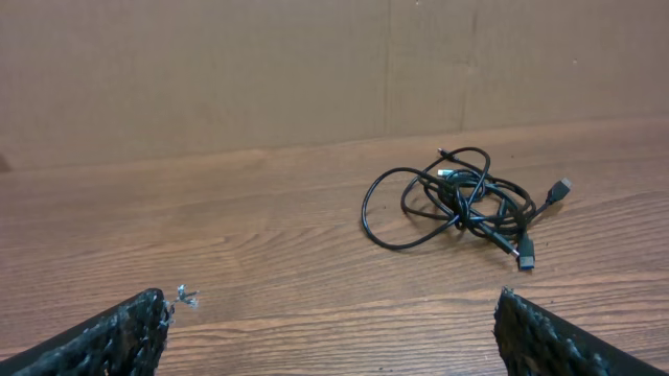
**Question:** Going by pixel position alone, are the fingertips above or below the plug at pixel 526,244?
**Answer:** below

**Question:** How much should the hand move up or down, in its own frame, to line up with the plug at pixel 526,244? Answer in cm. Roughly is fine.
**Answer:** 13 centimetres down

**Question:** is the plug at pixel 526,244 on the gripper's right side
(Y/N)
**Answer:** Y

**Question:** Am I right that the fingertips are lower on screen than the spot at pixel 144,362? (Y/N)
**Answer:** N

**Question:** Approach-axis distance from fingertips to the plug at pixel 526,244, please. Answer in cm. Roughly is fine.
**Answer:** about 21 centimetres

